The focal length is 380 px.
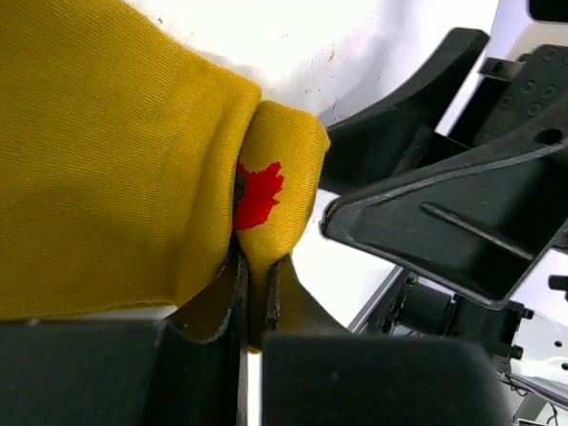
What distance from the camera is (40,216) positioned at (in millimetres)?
92

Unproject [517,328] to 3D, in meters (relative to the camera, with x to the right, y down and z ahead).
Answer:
(0.258, 0.128, 0.413)

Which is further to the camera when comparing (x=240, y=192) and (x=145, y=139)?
(x=240, y=192)

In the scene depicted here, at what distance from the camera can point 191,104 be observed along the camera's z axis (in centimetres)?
11.7

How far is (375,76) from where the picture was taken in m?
0.244

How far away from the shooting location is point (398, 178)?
0.129 m

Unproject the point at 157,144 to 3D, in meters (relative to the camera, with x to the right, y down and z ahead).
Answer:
(-0.039, -0.021, 0.114)

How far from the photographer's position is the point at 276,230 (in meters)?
0.127

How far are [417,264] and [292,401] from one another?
12.0 cm

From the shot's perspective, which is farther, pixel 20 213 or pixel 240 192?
pixel 240 192

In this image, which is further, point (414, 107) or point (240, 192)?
point (414, 107)

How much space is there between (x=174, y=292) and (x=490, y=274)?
0.124m

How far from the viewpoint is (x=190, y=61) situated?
0.111 meters

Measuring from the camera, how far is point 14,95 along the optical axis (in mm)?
79

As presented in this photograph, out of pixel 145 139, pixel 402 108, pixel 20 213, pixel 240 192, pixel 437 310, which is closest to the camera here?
pixel 20 213

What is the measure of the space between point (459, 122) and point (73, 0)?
0.184 m

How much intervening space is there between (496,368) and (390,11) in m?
0.387

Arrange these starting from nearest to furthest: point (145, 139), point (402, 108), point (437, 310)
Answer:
point (145, 139) < point (402, 108) < point (437, 310)

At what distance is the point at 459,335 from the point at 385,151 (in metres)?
0.336

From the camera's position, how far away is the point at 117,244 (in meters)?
0.113

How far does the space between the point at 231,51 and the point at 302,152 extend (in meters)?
0.044

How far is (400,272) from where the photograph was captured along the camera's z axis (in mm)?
478

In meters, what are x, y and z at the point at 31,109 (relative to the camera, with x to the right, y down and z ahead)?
(-0.056, -0.023, 0.082)
